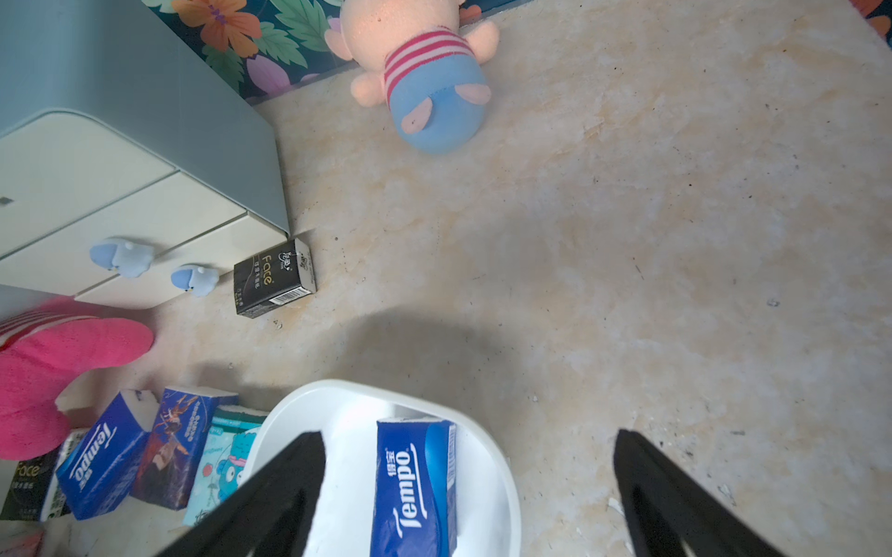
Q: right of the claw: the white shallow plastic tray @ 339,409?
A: No
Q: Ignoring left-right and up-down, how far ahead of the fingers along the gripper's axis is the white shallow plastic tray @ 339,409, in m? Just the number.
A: 0.097
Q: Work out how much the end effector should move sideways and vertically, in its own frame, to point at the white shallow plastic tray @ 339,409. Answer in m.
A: left by 0.085; down by 0.094
